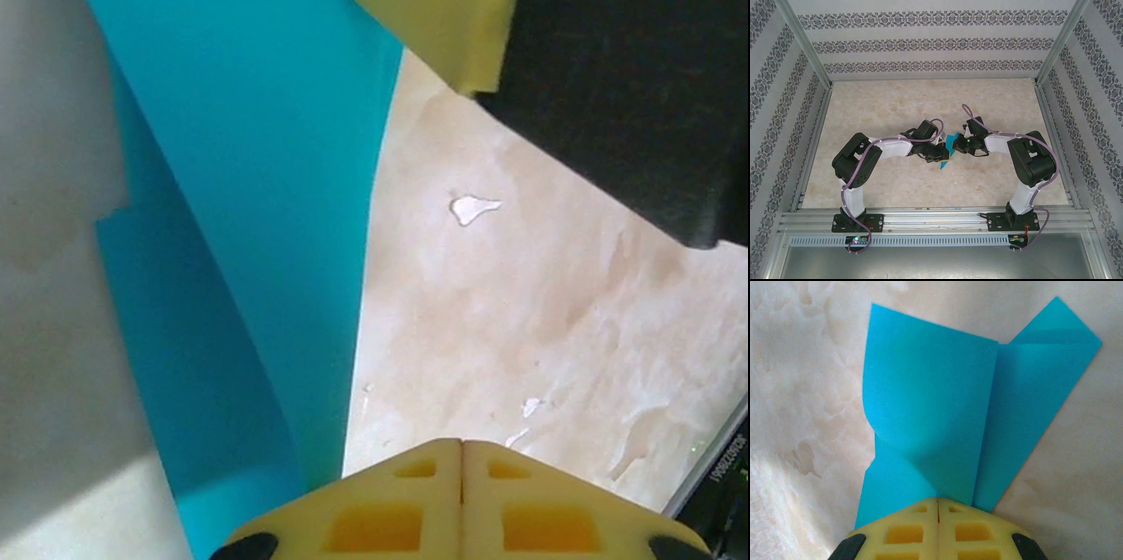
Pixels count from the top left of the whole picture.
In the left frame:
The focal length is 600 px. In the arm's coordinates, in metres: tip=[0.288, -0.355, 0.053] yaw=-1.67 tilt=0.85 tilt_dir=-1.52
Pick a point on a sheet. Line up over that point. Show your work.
Sheet: at (237, 110)
Where the gripper would land: (335, 395)
Gap right in the image ≈ -0.012 m
Gap up in the image ≈ 0.054 m
Image right, in the arm's axes = (cos(yaw), sin(yaw)) = (cos(-1.67), sin(-1.67)) = (-0.099, -0.995)
Image up, in the arm's axes = (-sin(yaw), cos(yaw)) = (0.995, -0.099)
Move = gap right × image right + gap up × image up = -0.012 × (-0.099, -0.995) + 0.054 × (0.995, -0.099) = (0.055, 0.007) m
Goal = tip + move = (0.288, -0.355) + (0.055, 0.007) = (0.343, -0.348) m
Distance to move = √(0.055² + 0.007²) = 0.055 m
Lined up before the move (within 0.02 m)? 0.055 ≥ 0.02, so no
